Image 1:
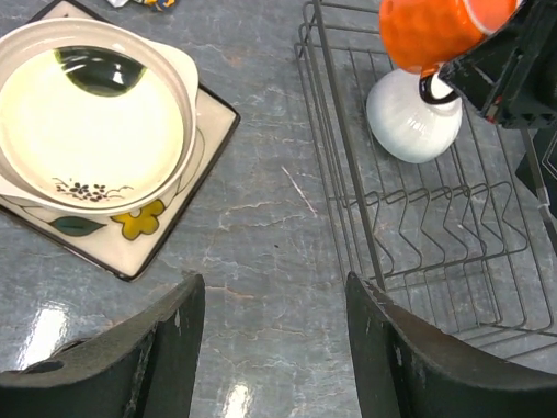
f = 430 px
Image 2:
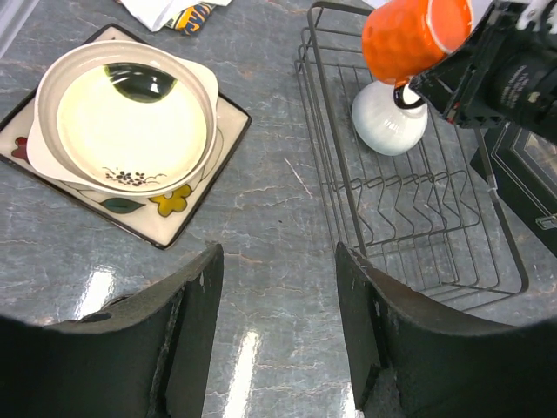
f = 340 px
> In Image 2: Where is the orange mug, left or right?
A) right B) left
A)
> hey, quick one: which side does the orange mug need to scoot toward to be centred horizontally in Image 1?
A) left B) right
A)
